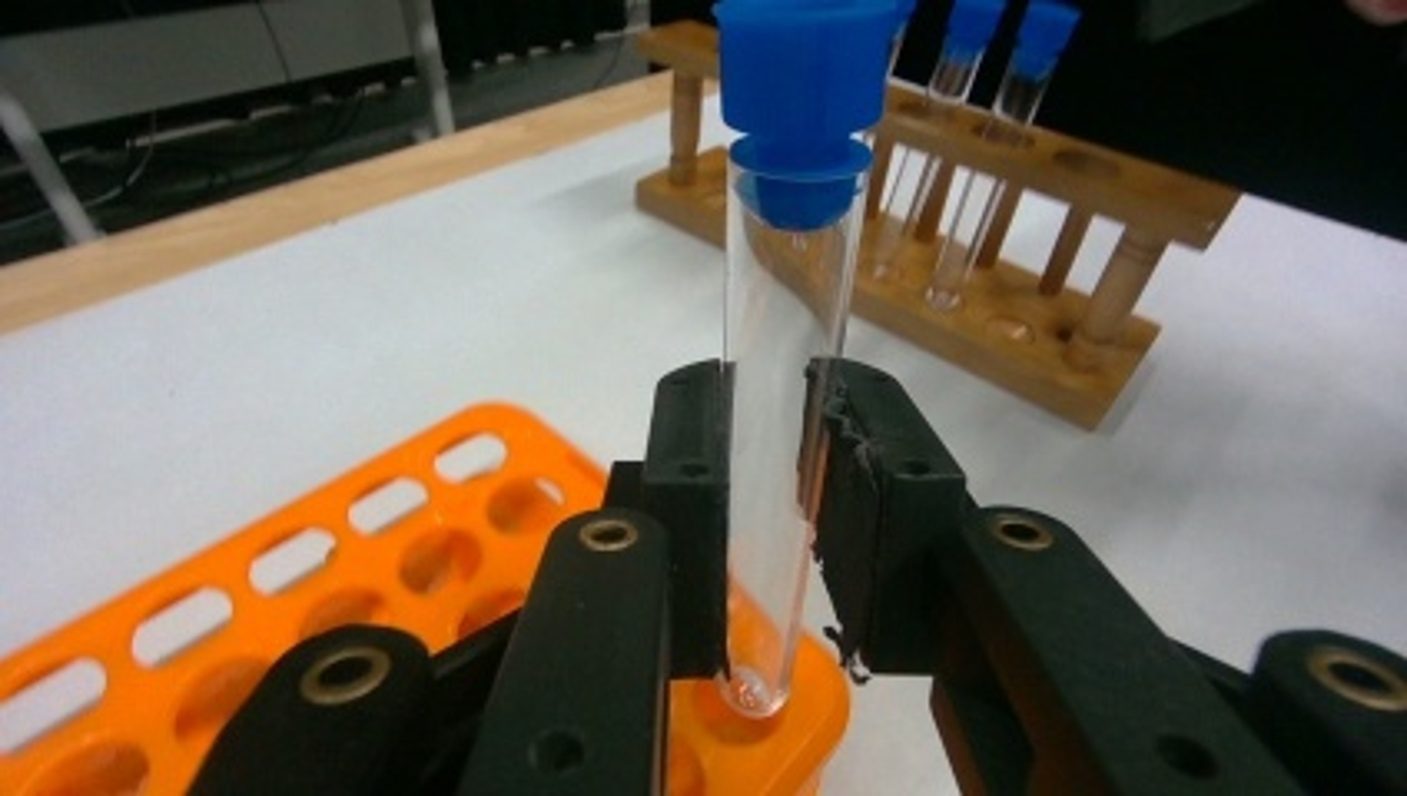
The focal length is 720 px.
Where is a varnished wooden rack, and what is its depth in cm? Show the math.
Location: (1053, 339)
Edge pixels: (988, 375), (1064, 138)
Apparent span = sqrt((1064 - 988)**2 + (375 - 138)**2) = 249 px
True span ~ 8.9 cm
Distance = focal length * true span / apparent span = 720 * 8.9 / 249 = 25.7 cm
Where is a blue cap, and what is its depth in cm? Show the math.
Location: (804, 48)
Edge pixels: (725, 114), (881, 114)
Apparent span = 881 - 725 = 156 px
True span ~ 1.2 cm
Distance = focal length * true span / apparent span = 720 * 1.2 / 156 = 5.5 cm
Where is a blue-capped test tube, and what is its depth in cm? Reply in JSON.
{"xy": [954, 270], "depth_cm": 29.7}
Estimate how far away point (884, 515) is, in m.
0.073
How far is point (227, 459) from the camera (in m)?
0.238
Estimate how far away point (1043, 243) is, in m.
0.367
